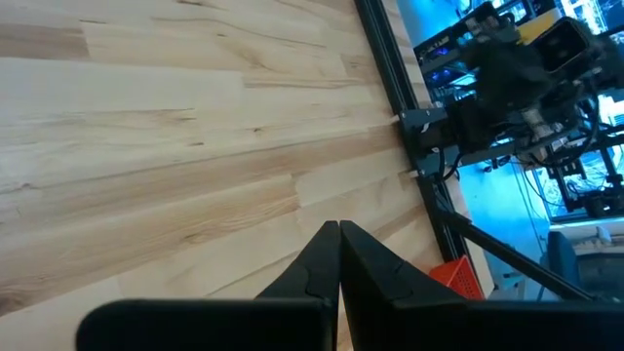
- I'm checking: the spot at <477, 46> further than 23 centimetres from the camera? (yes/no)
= Yes.
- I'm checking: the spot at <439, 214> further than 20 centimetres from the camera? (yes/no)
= Yes.
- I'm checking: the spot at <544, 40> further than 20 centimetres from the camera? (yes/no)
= Yes.
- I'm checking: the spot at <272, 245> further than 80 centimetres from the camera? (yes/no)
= No.
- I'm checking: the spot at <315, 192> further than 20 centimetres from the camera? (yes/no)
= Yes.
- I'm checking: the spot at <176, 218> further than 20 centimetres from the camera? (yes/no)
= Yes.
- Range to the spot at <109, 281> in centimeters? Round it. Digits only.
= 24
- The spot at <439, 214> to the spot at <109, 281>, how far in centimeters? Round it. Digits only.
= 52
